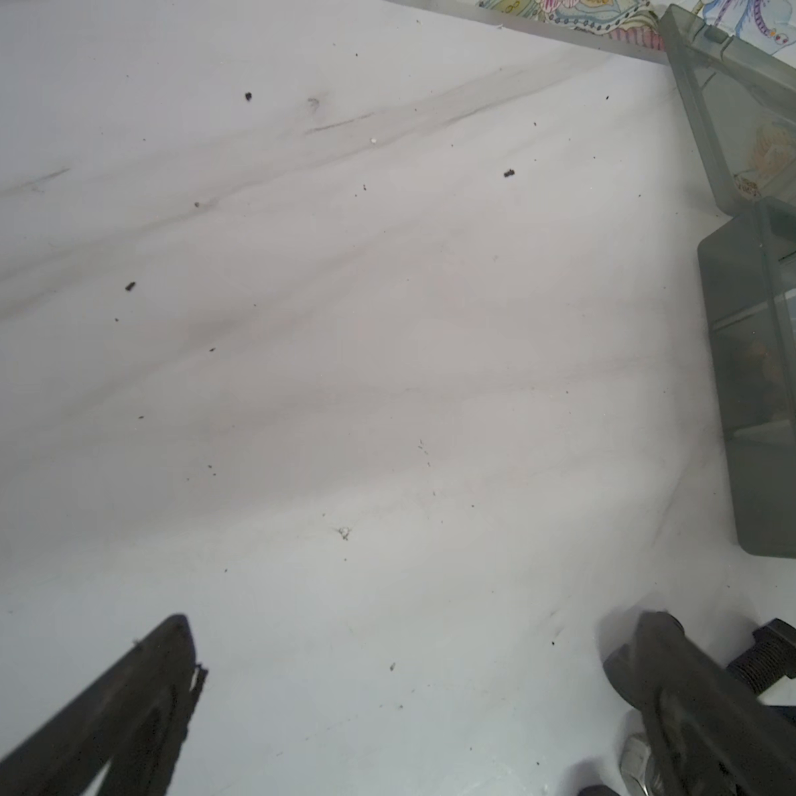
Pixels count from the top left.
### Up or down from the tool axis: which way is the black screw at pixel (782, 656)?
down

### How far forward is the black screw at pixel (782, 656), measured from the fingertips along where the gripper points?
around 7.8 centimeters

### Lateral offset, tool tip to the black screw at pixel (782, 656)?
right: 18.2 centimeters

